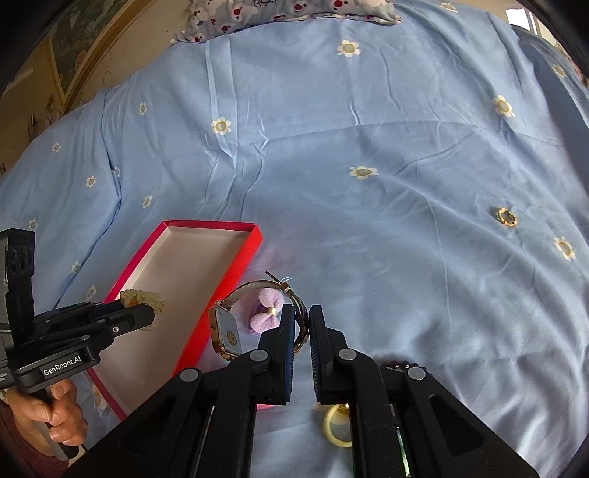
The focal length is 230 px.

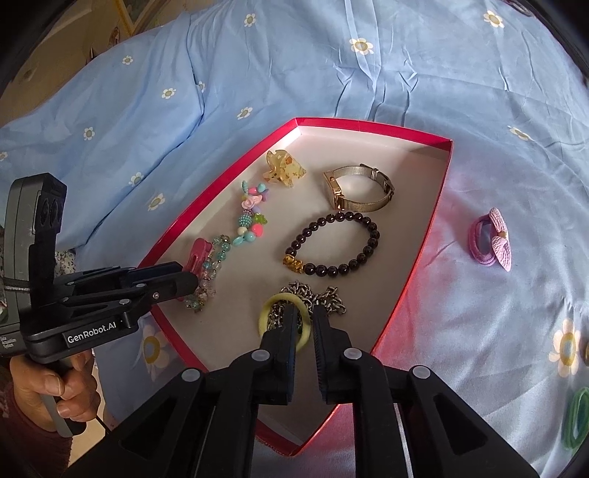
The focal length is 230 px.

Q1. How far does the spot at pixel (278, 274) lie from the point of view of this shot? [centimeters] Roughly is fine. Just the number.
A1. 17

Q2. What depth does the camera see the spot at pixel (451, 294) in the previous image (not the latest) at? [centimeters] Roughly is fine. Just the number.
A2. 17

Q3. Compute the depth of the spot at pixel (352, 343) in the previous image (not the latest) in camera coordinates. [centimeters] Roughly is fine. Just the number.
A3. 17

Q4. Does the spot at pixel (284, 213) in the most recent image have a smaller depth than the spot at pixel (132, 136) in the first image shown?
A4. yes

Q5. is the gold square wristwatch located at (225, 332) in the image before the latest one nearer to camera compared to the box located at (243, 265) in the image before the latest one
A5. yes

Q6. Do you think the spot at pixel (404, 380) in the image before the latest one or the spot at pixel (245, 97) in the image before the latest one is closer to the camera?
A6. spot at pixel (404, 380) in the image before the latest one

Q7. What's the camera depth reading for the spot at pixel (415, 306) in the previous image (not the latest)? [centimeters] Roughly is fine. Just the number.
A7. 18

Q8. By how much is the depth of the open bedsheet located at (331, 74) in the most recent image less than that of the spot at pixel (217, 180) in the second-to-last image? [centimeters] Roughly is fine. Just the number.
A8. 11

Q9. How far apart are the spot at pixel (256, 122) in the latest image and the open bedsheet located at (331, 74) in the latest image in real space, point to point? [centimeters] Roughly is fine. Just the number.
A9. 19

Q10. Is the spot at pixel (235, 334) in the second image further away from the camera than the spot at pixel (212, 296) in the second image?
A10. no

